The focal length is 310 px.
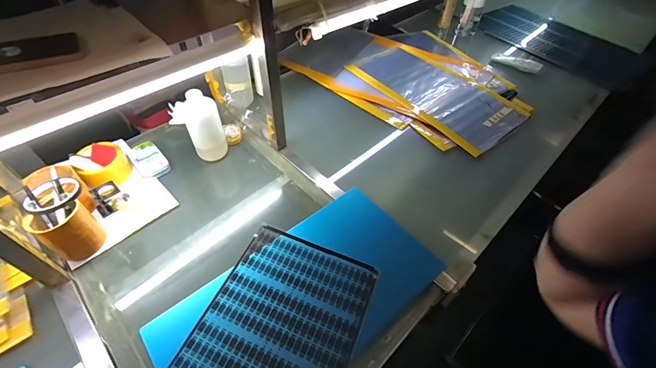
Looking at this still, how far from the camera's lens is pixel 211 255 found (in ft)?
1.98

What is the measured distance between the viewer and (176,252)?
621mm

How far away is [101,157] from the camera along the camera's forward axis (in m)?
0.70

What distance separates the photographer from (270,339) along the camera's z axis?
1.700 ft

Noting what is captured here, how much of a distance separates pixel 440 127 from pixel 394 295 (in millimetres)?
538

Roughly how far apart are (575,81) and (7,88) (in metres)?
1.50

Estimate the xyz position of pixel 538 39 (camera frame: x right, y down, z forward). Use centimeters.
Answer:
(93.3, -64.0, 139.3)

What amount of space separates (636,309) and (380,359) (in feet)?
1.16

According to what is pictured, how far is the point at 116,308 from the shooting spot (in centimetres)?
54.2

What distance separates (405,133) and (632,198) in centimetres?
69.4

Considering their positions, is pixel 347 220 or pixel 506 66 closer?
pixel 347 220

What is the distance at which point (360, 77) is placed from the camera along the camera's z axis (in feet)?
3.48

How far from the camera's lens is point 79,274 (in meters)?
0.58

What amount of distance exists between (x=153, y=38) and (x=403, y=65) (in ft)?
2.90

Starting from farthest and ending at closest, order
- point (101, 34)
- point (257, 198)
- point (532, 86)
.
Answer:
point (532, 86) > point (257, 198) > point (101, 34)

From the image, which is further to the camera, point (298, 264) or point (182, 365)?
point (298, 264)

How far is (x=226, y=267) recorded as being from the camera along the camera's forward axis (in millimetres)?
595

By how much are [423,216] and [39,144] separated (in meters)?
1.90

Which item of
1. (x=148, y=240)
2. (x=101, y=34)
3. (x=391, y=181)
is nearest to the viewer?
(x=101, y=34)

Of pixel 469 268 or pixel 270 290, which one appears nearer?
pixel 270 290

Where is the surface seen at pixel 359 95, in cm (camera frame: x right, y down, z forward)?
(10.1, -28.2, 100.1)

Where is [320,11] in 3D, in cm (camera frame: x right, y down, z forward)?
(-1.6, -35.6, 64.6)

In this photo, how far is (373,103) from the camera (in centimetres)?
98.2
